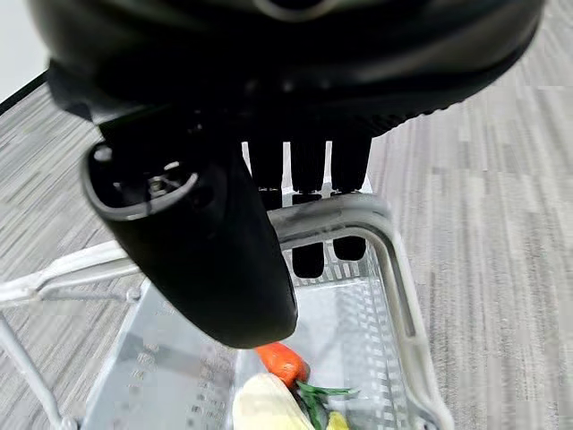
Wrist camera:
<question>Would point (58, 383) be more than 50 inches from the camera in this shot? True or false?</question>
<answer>False</answer>
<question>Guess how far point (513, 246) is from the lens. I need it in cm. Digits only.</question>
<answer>66.0</answer>
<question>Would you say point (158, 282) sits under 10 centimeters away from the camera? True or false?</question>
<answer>True</answer>
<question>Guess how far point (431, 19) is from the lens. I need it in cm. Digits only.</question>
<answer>4.1</answer>
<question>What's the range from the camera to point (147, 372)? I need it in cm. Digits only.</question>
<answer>25.8</answer>
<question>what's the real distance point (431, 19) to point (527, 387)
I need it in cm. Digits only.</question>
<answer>69.9</answer>
